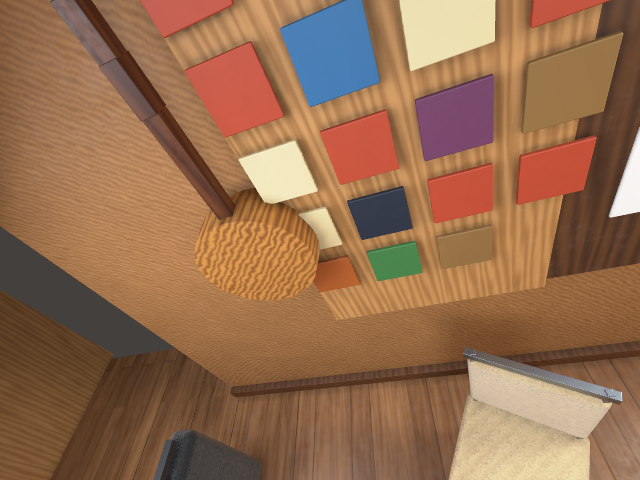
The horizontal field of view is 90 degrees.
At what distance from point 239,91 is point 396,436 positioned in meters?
2.081

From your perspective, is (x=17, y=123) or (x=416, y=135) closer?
(x=416, y=135)

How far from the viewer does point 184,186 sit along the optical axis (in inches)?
44.98

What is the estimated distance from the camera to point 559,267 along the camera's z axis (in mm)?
1237

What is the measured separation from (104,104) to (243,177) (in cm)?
44.4

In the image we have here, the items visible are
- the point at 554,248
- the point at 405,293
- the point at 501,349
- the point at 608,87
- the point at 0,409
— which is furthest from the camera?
the point at 0,409

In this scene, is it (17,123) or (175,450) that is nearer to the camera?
(17,123)

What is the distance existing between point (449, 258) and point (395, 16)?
806 millimetres

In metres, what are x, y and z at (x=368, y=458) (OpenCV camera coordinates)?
(0.295, 1.327, 1.944)

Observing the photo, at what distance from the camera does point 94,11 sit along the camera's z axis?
65.0cm

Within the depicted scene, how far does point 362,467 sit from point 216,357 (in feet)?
3.714

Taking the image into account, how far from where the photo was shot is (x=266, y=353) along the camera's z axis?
2.070 metres

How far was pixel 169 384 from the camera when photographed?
9.328ft

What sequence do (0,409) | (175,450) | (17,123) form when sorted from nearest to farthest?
(17,123) → (175,450) → (0,409)

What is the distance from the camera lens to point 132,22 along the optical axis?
79.1 cm

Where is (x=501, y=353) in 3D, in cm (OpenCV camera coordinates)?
(111.2, 69.5, 196.0)

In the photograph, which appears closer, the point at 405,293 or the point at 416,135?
the point at 416,135

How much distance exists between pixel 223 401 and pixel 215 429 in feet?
0.647

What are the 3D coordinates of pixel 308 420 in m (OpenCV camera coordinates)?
(-0.080, 1.251, 2.218)

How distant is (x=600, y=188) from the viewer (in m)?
0.975

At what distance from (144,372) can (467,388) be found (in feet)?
9.220

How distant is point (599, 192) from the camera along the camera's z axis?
985 mm

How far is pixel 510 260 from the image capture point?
1.214 metres
